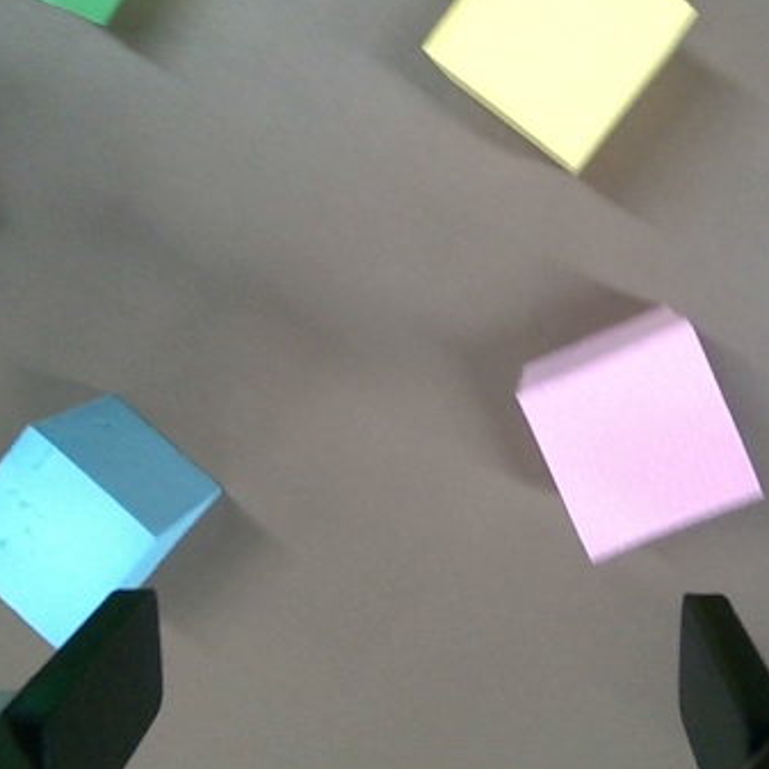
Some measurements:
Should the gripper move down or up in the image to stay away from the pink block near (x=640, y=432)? Down.
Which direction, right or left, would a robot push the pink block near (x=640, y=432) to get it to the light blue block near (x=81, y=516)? Left.
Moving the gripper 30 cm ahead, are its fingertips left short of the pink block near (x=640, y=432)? No.
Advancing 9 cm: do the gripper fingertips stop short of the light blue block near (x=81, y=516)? Yes.
